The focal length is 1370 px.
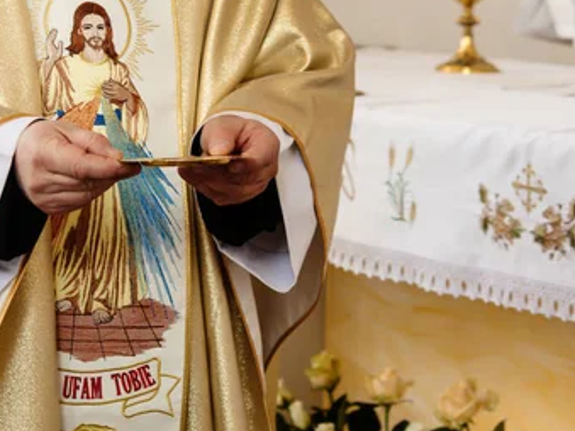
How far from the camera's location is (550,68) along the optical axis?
3560 millimetres

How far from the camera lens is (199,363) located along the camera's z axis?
1.68m

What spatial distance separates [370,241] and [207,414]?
962 mm

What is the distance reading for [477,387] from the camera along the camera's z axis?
2631mm

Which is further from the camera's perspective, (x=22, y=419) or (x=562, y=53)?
(x=562, y=53)

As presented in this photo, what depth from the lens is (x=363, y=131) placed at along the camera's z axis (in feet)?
8.71

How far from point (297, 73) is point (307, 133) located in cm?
11

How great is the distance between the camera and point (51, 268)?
158cm

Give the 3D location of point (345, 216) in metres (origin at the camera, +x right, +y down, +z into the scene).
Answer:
(0.11, 0.00, 2.67)

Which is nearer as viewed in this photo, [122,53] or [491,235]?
[122,53]

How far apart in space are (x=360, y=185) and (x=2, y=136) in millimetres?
1284

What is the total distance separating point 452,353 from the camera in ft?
9.19

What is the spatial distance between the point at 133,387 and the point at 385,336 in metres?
1.37

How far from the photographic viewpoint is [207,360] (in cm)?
170

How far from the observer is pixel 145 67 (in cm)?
169

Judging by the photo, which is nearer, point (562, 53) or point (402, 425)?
point (402, 425)

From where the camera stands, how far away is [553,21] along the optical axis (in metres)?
3.51

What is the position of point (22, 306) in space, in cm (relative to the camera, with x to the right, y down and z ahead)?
(-31, 10, 156)

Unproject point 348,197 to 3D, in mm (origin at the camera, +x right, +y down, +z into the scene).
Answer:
(119, -35, 2682)

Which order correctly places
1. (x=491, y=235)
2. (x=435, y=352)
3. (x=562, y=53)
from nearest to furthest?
(x=491, y=235)
(x=435, y=352)
(x=562, y=53)

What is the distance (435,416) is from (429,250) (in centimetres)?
42

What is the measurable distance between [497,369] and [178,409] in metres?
1.16

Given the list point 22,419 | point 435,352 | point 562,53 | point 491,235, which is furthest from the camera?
point 562,53
